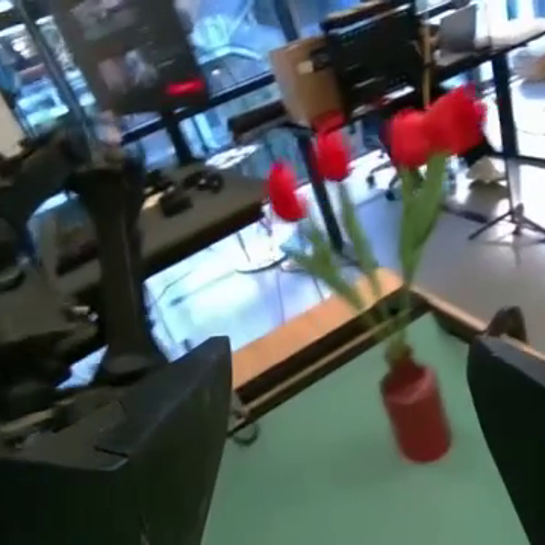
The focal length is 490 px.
how far forward along the approach axis is the red vase at pixel (415, 412) relative to the finger tips
(A) 7.8 cm (B) 15.3 cm (C) 29.9 cm
(C) 29.9 cm
In the wrist view, how should the gripper be shifted to sit in line with the red vase at pixel (415, 412)?
(A) 8.5 cm right; 23.7 cm down (B) 8.5 cm left; 23.7 cm down (C) 8.5 cm right; 23.7 cm up (D) 8.5 cm left; 23.7 cm up
(A) 8.5 cm right; 23.7 cm down
